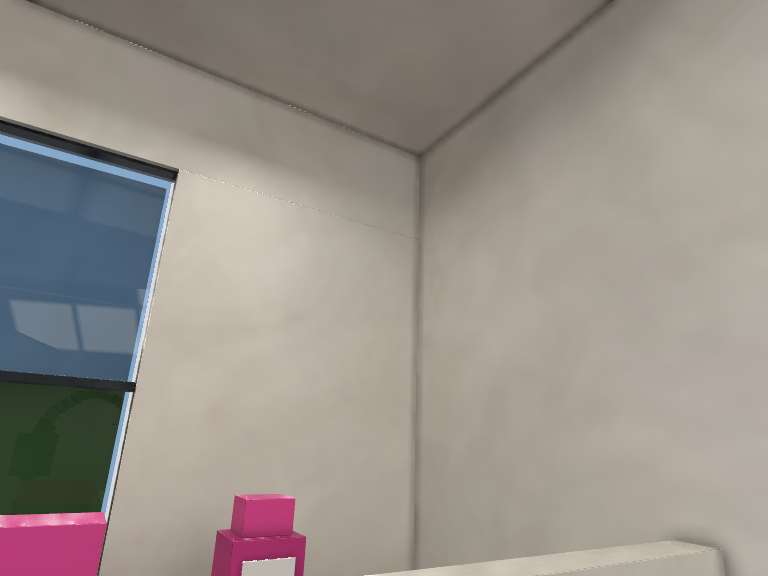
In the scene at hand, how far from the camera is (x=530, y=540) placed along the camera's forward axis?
138.7 centimetres

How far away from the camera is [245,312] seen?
5.635 ft

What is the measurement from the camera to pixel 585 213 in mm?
1444

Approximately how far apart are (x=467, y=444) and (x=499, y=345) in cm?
37.4

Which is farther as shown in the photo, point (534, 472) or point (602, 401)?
point (534, 472)

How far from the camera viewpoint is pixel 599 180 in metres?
1.42

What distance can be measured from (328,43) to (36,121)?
1.00 meters

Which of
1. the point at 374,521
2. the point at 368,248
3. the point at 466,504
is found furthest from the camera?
the point at 368,248

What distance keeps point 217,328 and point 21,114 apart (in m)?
0.91

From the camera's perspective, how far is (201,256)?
1.69 m

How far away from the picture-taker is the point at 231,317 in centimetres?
168.7

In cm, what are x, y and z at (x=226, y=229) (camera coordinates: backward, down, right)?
(-175.8, -21.6, -58.3)

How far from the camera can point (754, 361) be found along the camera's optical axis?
999 millimetres

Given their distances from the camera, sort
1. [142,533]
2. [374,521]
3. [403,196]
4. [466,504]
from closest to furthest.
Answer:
[142,533] → [466,504] → [374,521] → [403,196]

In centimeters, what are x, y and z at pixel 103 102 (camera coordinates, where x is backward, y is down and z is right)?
(-164.2, -64.1, -96.9)

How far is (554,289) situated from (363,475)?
0.98m

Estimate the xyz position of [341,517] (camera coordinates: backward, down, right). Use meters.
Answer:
(-1.714, 0.828, -0.153)

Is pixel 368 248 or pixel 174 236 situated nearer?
pixel 174 236

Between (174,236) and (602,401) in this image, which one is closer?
(602,401)

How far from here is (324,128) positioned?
211.1cm

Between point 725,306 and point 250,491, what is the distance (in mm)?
1457

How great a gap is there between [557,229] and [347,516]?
49.05 inches

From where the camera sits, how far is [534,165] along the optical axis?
167.2 centimetres
